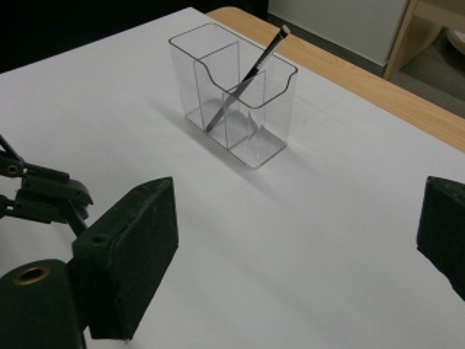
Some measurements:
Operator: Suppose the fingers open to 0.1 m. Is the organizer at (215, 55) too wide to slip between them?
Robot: Yes
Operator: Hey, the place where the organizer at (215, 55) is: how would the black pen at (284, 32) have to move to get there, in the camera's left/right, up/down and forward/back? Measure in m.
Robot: left 0.068 / down 0.009 / forward 0.032
